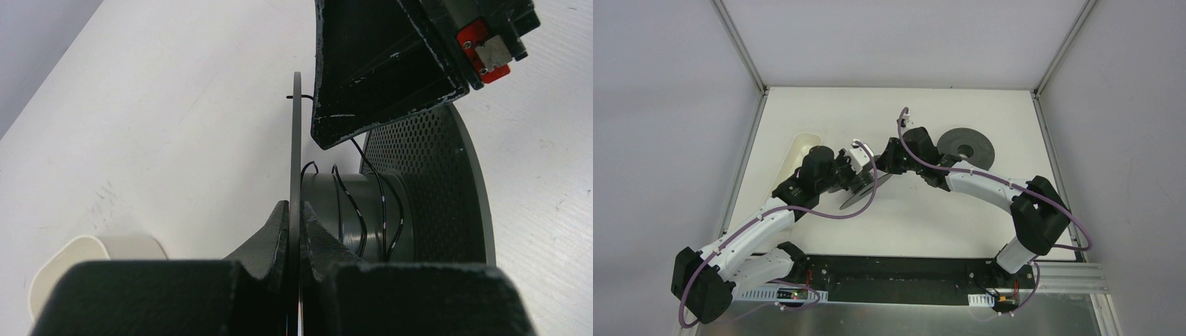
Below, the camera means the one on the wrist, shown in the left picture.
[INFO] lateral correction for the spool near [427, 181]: right
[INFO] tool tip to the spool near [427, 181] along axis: 20 mm
